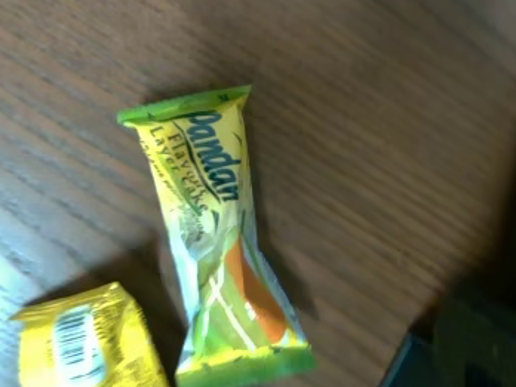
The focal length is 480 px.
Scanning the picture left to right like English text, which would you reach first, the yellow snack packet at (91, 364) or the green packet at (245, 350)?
the yellow snack packet
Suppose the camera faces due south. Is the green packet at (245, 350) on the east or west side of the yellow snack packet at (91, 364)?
west
